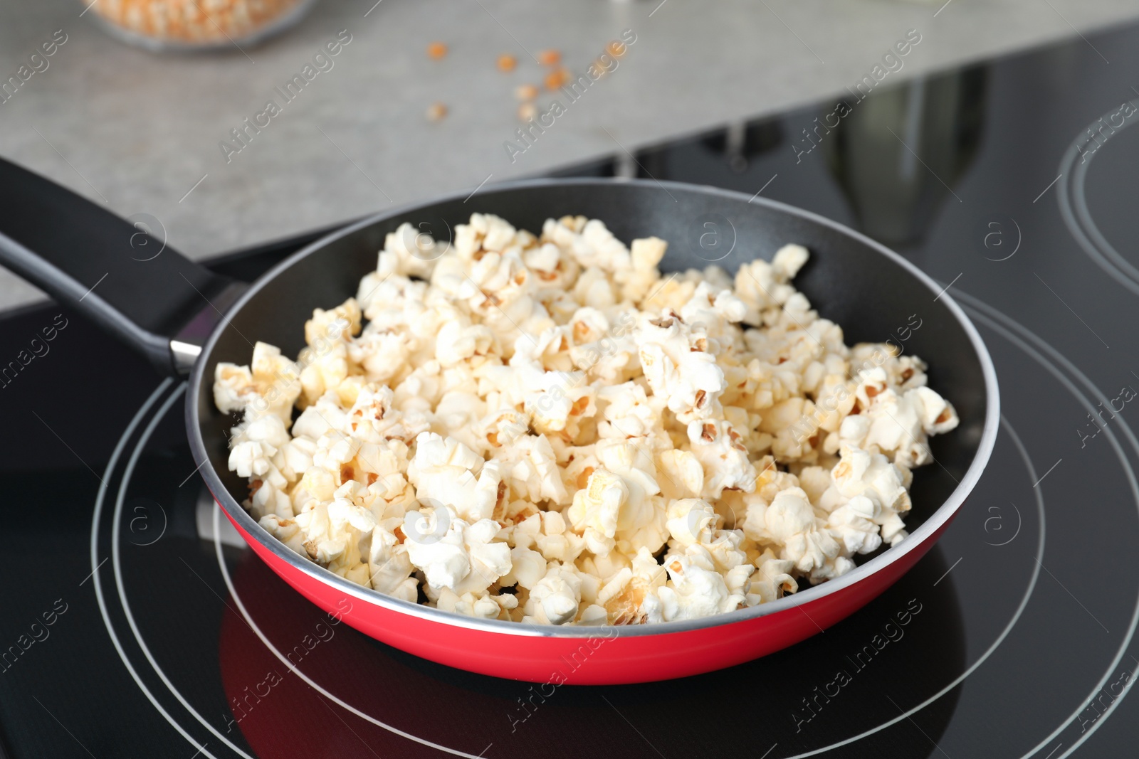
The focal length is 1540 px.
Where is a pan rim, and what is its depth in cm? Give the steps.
Pixel: (590, 633)
Opposite edges: (191, 451), (994, 434)
Apparent span = √((994 - 191)² + (451 - 434)²) = 803 px
Actual span ≈ 24.0 cm
Depth = focal length · actual span / apparent span = 1540 · 24.0 / 803 = 46.0 cm
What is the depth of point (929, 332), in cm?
55.6
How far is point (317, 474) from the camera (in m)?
0.504
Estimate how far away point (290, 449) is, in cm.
52.3
